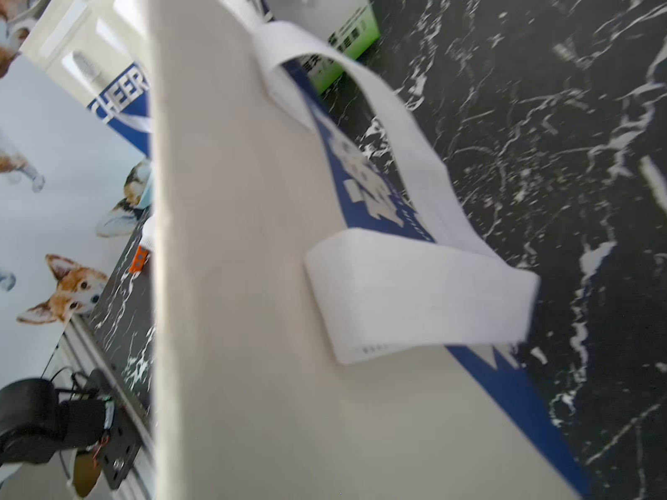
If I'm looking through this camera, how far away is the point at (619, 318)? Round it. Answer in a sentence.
Along the camera's viewing axis, the point at (619, 318) is 0.21 m out.
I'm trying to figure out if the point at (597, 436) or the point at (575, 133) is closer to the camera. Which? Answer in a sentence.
For the point at (597, 436) versus the point at (575, 133), closer to the camera is the point at (597, 436).
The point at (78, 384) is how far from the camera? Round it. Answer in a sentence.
In this image, the depth of the point at (78, 384) is roughly 0.42 m.
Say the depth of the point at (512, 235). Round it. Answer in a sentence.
The camera sees the point at (512, 235) at a depth of 0.25 m.
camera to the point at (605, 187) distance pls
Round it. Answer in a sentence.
The distance from the camera to the point at (605, 187) is 0.24 m.
